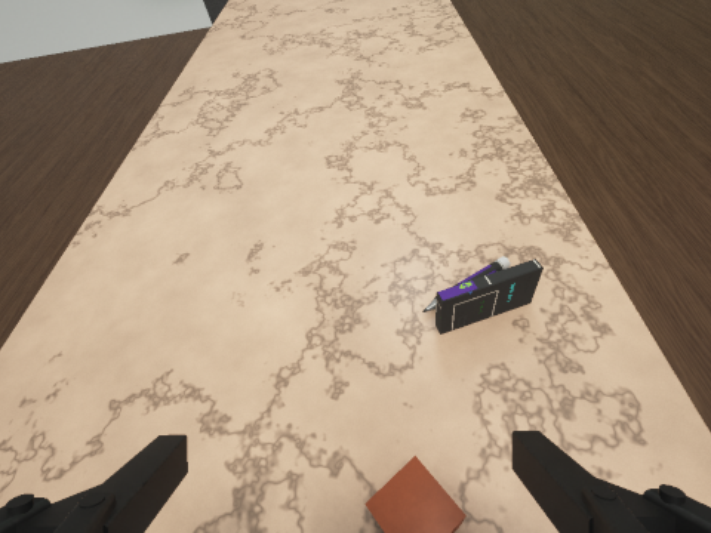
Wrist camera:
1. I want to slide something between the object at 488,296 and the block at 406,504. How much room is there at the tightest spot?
approx. 0.095 m
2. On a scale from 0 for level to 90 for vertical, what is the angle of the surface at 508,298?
approx. 90 deg
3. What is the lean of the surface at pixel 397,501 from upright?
approx. 90 deg
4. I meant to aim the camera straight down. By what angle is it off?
approx. 41 deg
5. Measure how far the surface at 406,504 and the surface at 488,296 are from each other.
approx. 0.140 m
